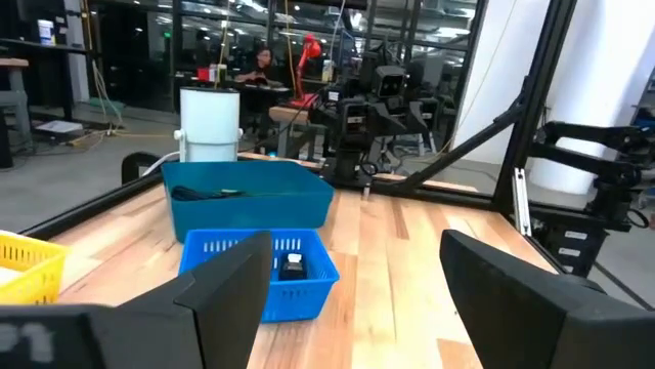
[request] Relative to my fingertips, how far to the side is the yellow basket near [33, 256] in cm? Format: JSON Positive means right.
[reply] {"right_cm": -30.4}
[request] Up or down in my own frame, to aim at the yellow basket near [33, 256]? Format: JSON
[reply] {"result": "down"}
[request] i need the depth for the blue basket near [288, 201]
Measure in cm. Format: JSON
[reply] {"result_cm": 51.1}
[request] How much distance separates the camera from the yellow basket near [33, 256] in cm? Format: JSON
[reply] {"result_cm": 32.4}
